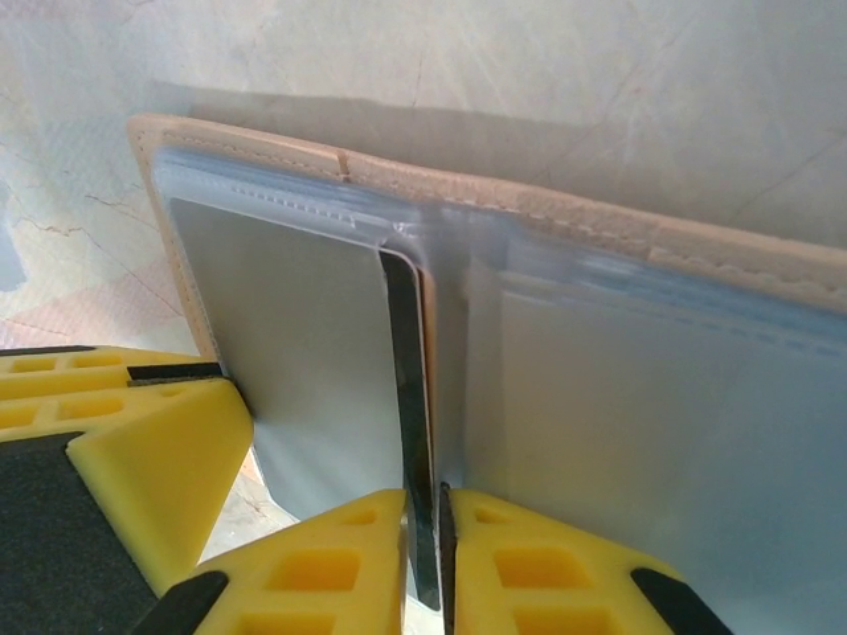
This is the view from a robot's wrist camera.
Operator: tell me up or down in the wrist image to point at the dark credit card at (409, 385)
Robot: up
